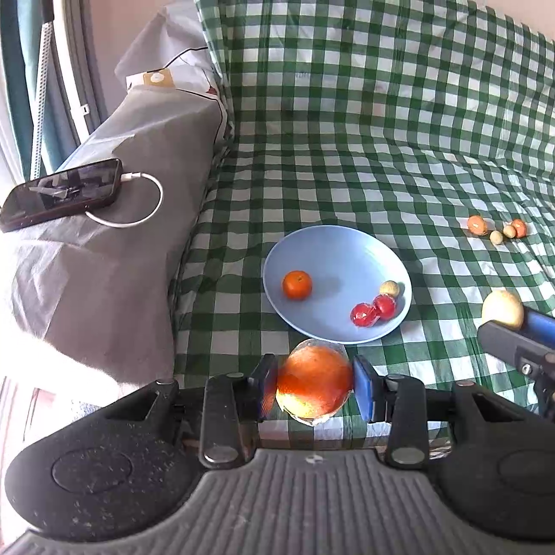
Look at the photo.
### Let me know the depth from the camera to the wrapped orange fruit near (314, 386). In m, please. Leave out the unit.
0.126

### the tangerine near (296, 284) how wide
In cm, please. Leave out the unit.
3.9

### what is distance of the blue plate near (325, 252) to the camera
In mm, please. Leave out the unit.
460

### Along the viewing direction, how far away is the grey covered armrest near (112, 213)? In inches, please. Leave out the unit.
10.6

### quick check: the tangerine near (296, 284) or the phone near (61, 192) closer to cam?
phone

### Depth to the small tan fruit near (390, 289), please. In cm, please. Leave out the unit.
41.4

